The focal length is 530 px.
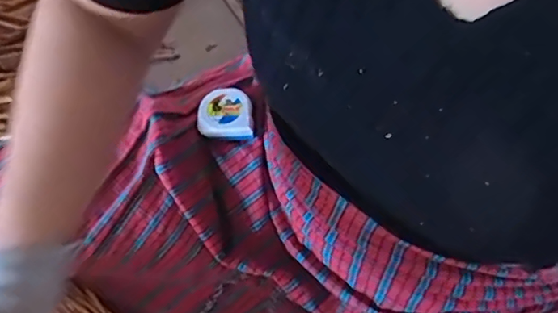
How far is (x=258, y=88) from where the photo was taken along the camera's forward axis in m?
0.527

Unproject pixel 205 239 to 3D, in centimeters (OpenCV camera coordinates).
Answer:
(-6.7, 7.5, 48.2)

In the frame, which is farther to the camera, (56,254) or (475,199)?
(56,254)

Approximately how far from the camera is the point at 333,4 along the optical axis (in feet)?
0.821

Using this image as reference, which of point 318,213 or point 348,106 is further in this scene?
point 318,213

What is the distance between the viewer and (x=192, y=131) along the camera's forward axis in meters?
0.514

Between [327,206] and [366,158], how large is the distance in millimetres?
128

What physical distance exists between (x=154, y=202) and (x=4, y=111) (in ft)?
1.205

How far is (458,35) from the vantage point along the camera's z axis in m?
0.214

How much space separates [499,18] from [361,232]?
231mm

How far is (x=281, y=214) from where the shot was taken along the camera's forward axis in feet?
1.614

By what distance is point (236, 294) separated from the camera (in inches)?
22.46

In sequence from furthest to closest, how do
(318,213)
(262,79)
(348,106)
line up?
1. (318,213)
2. (262,79)
3. (348,106)

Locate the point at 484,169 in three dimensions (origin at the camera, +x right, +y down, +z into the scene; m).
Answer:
(0.092, 0.006, 0.238)

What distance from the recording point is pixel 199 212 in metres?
0.485

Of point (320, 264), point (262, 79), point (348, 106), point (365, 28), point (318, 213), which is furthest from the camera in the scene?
point (320, 264)

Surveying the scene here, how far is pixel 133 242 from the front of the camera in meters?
0.499

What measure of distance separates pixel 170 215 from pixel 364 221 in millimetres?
195

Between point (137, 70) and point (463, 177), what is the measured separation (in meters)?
0.259

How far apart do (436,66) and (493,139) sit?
0.040m

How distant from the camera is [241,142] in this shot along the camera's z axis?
508mm

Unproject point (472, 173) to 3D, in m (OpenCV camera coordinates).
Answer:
(0.089, 0.008, 0.243)

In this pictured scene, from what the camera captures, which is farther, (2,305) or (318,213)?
(318,213)
